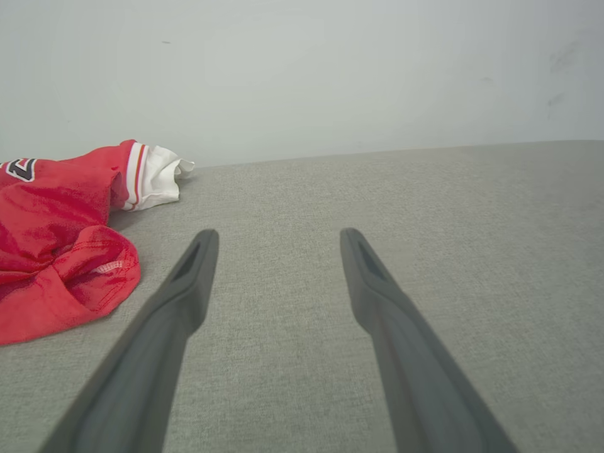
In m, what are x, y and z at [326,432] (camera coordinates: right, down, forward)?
(0.013, 0.111, 0.168)

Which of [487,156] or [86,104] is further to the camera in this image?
[86,104]

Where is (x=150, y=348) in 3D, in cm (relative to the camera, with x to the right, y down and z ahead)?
(-3.2, 2.6, 6.4)

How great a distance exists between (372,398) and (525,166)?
38.2 cm

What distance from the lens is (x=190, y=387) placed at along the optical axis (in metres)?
0.183

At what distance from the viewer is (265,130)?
0.615 meters

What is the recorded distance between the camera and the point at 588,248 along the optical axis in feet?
0.897

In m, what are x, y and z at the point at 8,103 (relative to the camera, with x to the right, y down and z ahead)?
(-0.524, -0.219, 0.503)

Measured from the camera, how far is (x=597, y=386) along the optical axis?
0.185 m

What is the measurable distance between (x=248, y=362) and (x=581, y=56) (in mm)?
906

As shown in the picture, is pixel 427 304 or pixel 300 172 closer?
pixel 427 304

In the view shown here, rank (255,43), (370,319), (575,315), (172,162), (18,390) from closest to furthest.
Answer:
(370,319)
(18,390)
(575,315)
(172,162)
(255,43)

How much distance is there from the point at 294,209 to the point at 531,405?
238 mm

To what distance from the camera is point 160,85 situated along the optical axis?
53.3 cm

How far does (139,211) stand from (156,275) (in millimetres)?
116

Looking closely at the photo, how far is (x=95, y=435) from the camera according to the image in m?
0.051

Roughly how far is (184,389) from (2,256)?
0.579 feet

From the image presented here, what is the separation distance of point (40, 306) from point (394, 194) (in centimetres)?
33.6

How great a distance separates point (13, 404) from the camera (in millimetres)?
171

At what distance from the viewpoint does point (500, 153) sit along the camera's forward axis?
444 millimetres

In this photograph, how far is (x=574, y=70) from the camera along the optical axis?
0.661 m

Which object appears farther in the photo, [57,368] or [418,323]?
[57,368]

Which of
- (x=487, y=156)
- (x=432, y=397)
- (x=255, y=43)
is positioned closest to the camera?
(x=432, y=397)
